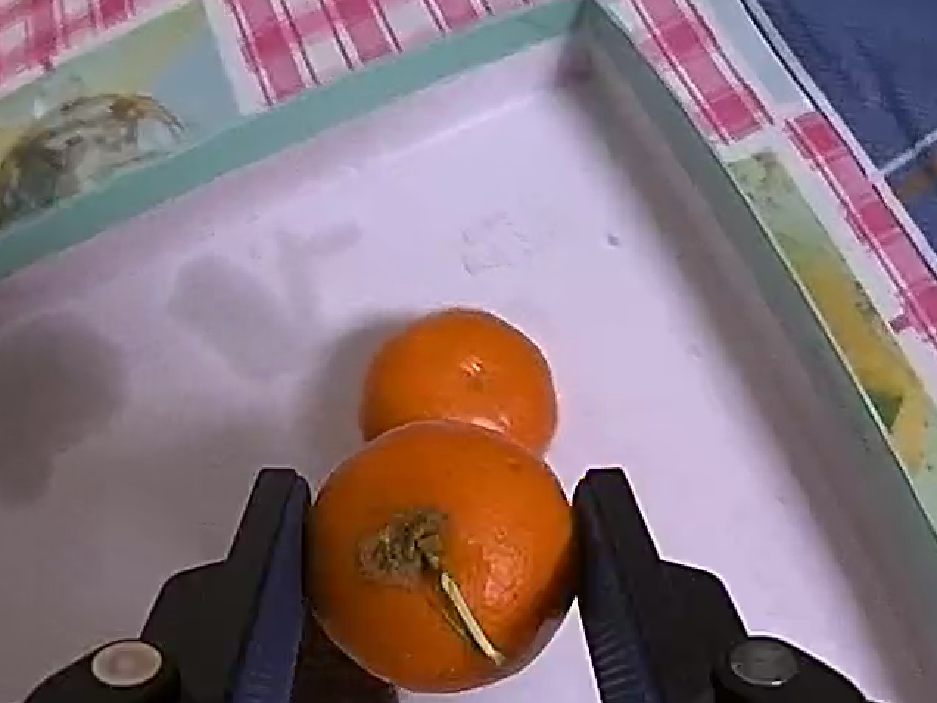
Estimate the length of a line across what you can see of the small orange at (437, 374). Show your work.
True span ≈ 3.6 cm
Edge pixels: (368, 368), (553, 386)
Apparent span = √((553 - 368)² + (386 - 368)²) = 186 px
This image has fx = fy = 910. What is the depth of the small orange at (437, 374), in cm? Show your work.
Depth = focal length × true span / apparent span = 910 × 3.6 / 186 = 17.6 cm
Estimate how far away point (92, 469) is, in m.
0.211
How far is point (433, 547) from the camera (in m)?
0.096
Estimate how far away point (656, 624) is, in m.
0.082
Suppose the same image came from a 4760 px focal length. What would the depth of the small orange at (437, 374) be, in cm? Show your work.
Depth = focal length × true span / apparent span = 4760 × 3.6 / 186 = 92.1 cm
